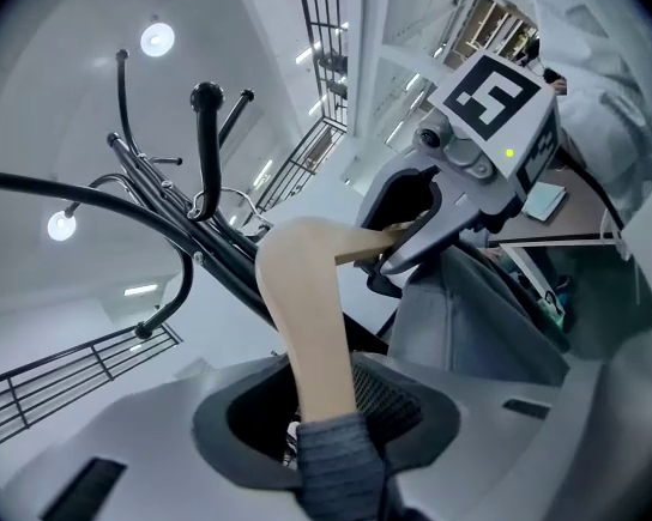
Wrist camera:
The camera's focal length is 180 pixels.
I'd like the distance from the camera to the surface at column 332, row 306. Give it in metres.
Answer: That's 0.099 m.
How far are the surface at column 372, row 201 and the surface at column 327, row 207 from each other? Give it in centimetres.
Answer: About 274.5 cm apart.
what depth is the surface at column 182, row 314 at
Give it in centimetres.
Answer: I'd estimate 269.7 cm.
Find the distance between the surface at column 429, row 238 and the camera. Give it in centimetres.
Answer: The surface at column 429, row 238 sits about 13.5 cm away.
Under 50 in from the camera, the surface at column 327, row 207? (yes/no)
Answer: No
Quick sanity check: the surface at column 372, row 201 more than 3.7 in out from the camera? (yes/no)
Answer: Yes
